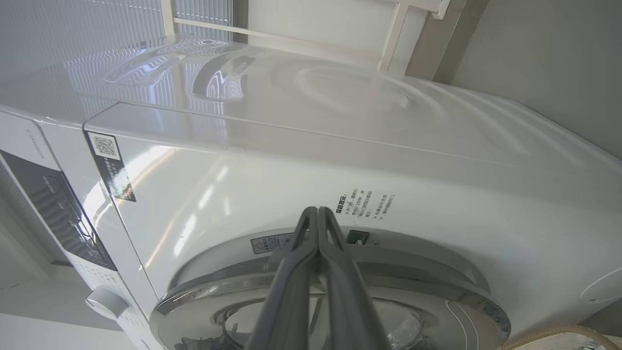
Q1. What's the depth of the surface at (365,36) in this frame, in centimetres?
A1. 83.8 cm.

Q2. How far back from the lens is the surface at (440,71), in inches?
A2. 33.7 in.

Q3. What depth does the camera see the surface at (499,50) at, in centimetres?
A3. 66.6 cm.

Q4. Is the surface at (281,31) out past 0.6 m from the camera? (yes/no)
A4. Yes.

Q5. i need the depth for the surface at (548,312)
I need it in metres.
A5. 0.296 m.

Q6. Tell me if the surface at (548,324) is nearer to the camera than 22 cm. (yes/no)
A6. No.

